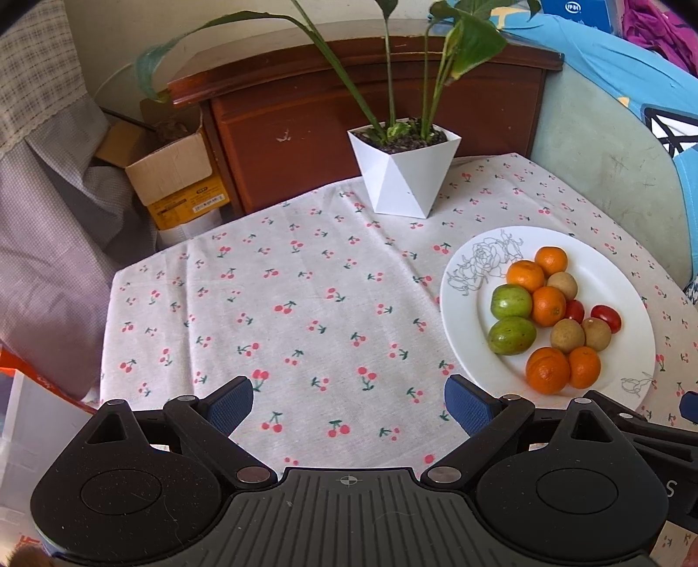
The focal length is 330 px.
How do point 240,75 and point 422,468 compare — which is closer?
point 422,468

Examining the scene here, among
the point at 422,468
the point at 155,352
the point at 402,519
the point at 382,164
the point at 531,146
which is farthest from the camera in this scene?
the point at 531,146

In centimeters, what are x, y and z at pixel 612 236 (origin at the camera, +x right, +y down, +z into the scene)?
(30.3, -7.5, 28.0)

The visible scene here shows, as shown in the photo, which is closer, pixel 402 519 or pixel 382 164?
pixel 402 519

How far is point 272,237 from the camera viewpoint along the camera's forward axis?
1.055 feet

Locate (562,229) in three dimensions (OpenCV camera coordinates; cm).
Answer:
(23.2, -7.9, 29.5)

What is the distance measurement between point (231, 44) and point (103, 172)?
318mm

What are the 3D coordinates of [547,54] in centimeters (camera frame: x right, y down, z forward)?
(26.2, -32.9, 27.7)

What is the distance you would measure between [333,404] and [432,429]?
0.217 ft

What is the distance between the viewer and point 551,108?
0.352 metres

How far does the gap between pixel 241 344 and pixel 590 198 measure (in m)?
0.481

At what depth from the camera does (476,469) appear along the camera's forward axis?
0.202ft

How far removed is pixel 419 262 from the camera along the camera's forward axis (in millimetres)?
277

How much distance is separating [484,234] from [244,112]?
25.5 cm

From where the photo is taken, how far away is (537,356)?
18.6cm

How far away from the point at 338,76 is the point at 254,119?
9.2 cm

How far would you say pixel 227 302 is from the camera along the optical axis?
268 mm

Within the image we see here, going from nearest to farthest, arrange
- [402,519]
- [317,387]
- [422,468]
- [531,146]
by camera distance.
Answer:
1. [402,519]
2. [422,468]
3. [317,387]
4. [531,146]

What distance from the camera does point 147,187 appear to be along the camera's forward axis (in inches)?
14.83

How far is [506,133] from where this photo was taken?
1.254ft

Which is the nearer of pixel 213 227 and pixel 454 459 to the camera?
pixel 454 459

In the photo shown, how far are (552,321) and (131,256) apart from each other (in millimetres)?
539

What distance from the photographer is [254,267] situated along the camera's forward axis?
0.296 m
